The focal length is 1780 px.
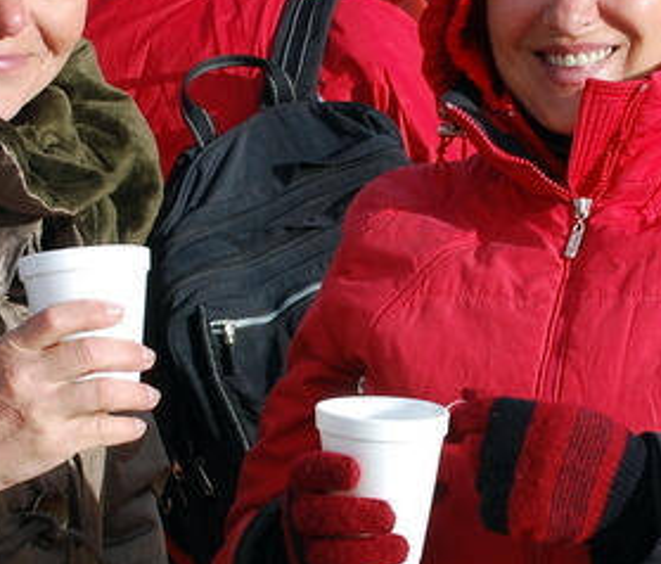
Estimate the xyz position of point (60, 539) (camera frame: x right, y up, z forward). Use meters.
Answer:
(-0.32, -0.31, 2.14)

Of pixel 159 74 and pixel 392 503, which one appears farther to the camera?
pixel 159 74

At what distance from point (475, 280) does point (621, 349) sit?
0.19m

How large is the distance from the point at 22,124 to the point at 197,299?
1.80 feet

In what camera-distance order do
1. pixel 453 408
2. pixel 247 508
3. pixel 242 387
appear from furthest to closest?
pixel 242 387 → pixel 247 508 → pixel 453 408

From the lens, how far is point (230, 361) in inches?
106

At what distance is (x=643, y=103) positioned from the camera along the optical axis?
1995mm

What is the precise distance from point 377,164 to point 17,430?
47.2 inches

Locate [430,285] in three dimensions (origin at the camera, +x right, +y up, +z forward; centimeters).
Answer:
(11, 0, 206)

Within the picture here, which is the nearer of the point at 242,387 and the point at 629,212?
the point at 629,212

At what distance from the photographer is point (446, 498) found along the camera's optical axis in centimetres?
203

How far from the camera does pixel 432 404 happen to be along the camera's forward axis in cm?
189

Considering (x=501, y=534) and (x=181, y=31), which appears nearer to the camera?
(x=501, y=534)

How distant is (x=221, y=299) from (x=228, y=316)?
3 centimetres

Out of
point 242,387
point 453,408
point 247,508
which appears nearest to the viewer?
point 453,408

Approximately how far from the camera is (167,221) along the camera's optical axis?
2.80m

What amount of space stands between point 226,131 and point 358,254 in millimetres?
898

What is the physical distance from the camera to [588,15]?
2.11 meters

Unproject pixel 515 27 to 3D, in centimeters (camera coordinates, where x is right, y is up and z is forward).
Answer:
(22, 31, 216)

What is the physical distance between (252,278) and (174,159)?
0.48 meters

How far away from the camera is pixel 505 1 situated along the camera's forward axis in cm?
218

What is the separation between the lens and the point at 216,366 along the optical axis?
2.70 metres

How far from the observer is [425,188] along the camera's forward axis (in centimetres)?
220
